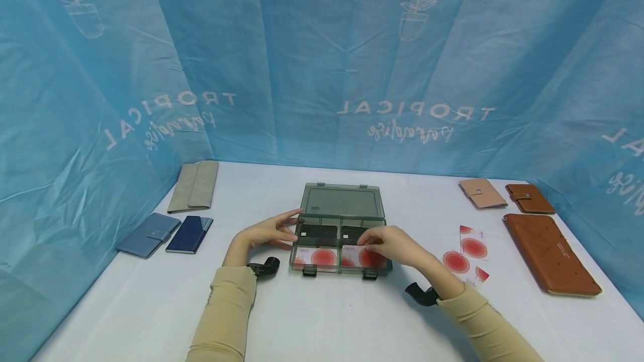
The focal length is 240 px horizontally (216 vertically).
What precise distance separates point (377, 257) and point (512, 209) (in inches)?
16.34

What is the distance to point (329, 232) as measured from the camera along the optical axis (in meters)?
0.557

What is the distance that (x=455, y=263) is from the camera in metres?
0.507

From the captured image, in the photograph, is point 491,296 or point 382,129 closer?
point 491,296

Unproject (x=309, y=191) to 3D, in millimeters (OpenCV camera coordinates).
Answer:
(-48, 34, 644)

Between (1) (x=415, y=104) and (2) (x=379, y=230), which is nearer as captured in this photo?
(2) (x=379, y=230)

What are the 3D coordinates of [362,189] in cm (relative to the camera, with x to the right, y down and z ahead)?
(9.2, 2.9, 65.6)

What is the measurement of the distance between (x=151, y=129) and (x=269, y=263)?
0.445 meters

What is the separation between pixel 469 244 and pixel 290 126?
20.96 inches

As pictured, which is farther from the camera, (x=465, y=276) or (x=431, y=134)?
(x=431, y=134)

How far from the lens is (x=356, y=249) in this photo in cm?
47.3

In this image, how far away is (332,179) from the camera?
693mm

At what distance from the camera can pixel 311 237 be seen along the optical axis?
1.787 ft

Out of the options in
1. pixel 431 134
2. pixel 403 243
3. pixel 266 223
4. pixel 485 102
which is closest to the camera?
pixel 403 243

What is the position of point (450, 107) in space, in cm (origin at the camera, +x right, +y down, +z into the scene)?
(29.2, -19.4, 58.0)

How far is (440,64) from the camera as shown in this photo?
1.727 ft

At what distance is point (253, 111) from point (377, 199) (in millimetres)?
407

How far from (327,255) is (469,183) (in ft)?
1.502

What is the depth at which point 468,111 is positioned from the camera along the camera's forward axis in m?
0.577

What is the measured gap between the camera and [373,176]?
2.344ft

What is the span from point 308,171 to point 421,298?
0.460m

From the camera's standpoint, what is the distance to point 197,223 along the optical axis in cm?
55.8

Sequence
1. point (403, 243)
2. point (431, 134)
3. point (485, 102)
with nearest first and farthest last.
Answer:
point (403, 243)
point (485, 102)
point (431, 134)
